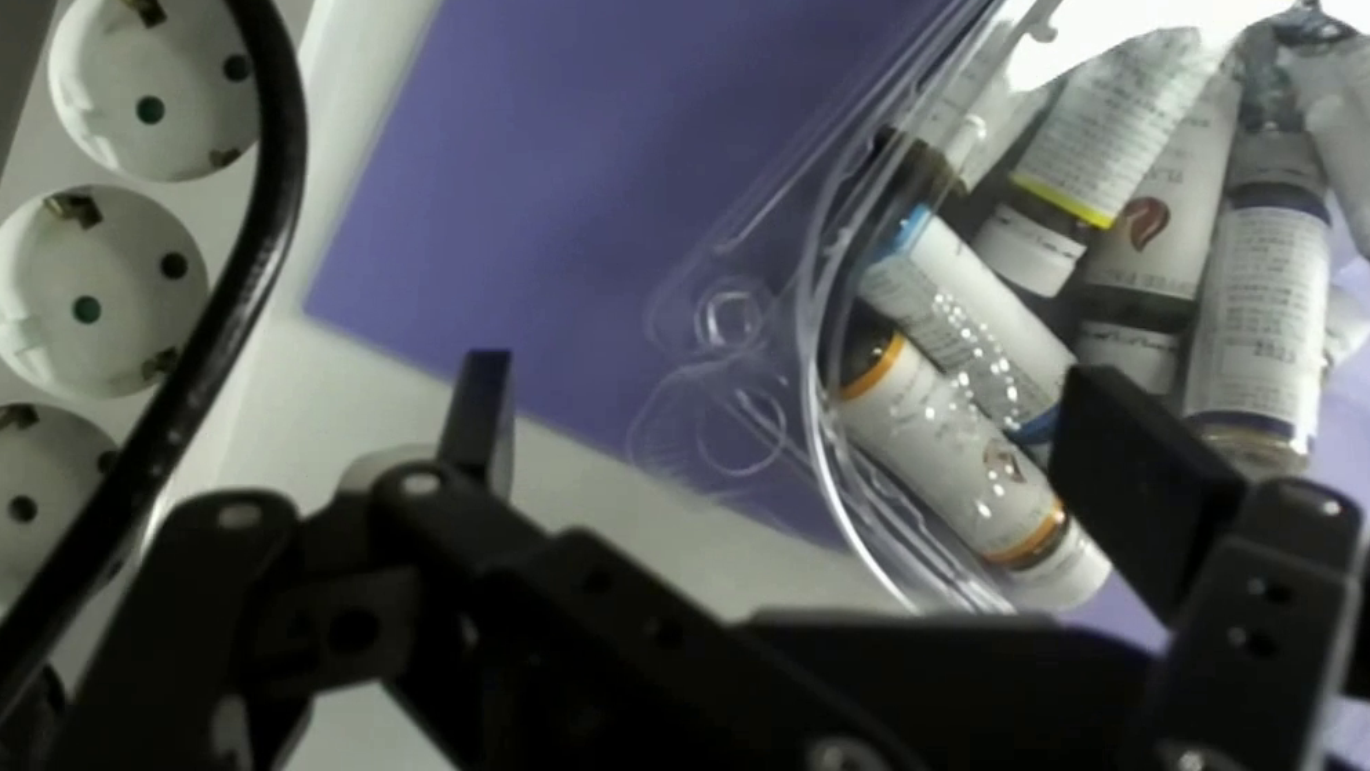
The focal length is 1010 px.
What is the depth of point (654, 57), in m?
0.237
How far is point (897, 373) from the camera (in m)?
0.222
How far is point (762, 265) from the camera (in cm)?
18.3
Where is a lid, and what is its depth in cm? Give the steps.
Pixel: (1027, 251)
Edges: (981, 230), (1069, 275)
Apparent size = sqrt((1069 - 981)**2 + (275 - 230)**2) = 99 px
Real size ~ 2.1 cm
Depth = focal length * real size / apparent size = 1010 * 2.1 / 99 = 21.4 cm
